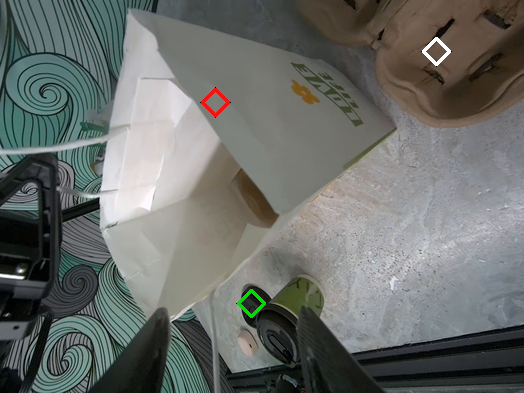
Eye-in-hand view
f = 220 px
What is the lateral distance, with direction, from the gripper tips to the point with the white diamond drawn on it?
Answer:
190 millimetres to the right
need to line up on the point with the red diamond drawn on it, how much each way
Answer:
6 millimetres to the left, then 77 millimetres up
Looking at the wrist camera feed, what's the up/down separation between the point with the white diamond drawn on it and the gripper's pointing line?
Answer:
106 millimetres up
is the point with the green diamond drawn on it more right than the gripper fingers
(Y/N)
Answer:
Y
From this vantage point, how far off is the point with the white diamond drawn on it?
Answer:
approx. 203 millimetres
